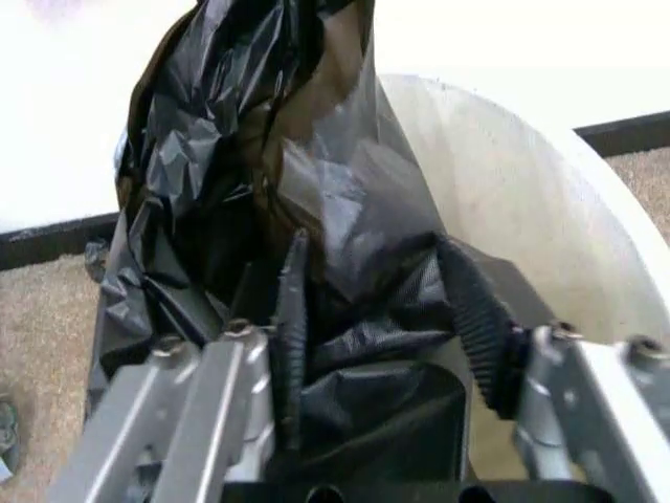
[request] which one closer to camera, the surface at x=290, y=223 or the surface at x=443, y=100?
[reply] The surface at x=290, y=223.
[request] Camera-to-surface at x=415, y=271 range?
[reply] 5.6 in.
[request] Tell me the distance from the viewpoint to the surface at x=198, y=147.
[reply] 6.5 in.
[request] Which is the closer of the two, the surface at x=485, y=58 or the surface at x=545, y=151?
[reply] The surface at x=545, y=151.
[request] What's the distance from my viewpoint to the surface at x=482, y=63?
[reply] 15.2 in.
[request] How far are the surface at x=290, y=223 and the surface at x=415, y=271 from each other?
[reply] 2.1 in.
